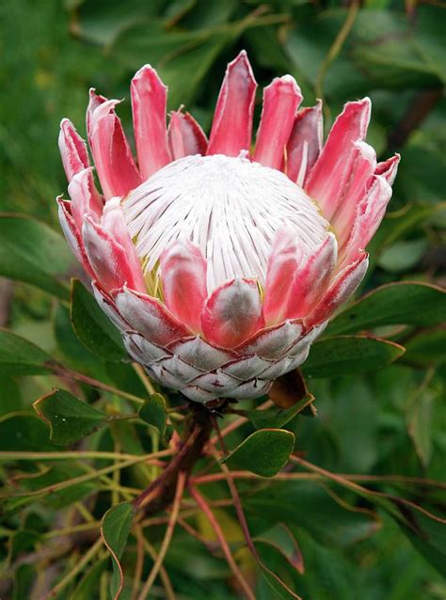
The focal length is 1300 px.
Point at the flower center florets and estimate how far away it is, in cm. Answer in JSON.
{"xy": [220, 214], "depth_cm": 50.6}
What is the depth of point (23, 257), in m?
0.63
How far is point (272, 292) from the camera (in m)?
0.49
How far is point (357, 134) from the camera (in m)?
0.54
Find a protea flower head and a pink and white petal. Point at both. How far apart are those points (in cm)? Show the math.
Protea flower head: at (222, 227), depth ≈ 50.3 cm
Pink and white petal: at (338, 156), depth ≈ 54.4 cm
Difference across the image ≈ 5.8 cm
Depth difference = 54.4 − 50.3 = 4.1 cm
Distance = √(difference across the image² + depth difference²) = √(5.8² + 4.1²) = 7.1 cm
